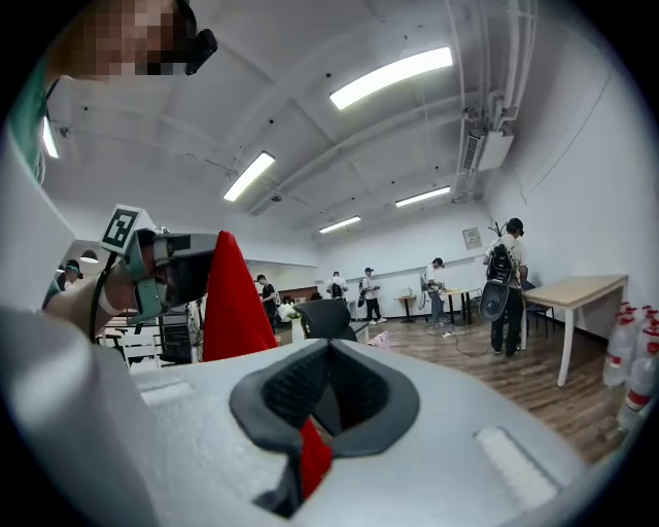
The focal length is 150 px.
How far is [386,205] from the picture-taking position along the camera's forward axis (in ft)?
14.552

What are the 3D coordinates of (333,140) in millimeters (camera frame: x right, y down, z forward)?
(42, -2069, 2283)

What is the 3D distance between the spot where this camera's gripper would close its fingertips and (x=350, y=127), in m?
2.987

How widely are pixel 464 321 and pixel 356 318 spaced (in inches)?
128.35

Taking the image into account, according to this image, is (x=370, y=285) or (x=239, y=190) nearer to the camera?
(x=239, y=190)

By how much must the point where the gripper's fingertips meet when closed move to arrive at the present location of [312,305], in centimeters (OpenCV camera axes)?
(-6.2, 11.6, 47.2)

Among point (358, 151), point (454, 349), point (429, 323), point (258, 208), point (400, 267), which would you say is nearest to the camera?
point (454, 349)

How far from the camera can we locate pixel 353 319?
17.012ft

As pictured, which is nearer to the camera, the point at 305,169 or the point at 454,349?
the point at 454,349

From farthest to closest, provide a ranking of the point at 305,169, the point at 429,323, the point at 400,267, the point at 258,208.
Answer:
the point at 400,267 > the point at 258,208 > the point at 429,323 > the point at 305,169

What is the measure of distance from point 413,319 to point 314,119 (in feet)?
16.699

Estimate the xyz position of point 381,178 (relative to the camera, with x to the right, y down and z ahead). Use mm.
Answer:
(1192, -1934, 3311)

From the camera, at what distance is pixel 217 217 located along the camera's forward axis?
123.03 inches

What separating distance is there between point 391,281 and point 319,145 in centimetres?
407.2

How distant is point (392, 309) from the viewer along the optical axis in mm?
4512

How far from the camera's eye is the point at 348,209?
453.9 cm

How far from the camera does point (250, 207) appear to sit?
3838 millimetres

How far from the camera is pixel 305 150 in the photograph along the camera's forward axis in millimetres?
2507

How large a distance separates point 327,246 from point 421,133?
463.2cm

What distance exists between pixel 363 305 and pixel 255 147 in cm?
510.5

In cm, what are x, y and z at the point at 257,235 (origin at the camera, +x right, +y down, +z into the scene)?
(-198.7, -70.3, 400.0)

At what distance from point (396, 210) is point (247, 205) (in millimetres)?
4280

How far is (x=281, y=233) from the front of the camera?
15.536ft

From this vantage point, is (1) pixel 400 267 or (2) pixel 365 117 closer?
(2) pixel 365 117

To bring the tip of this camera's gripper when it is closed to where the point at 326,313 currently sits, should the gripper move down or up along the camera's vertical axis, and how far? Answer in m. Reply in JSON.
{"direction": "down", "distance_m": 0.158}

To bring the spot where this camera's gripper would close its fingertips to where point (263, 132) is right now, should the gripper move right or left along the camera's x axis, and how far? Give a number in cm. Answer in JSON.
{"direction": "left", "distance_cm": 108.7}

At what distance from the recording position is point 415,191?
12.100ft
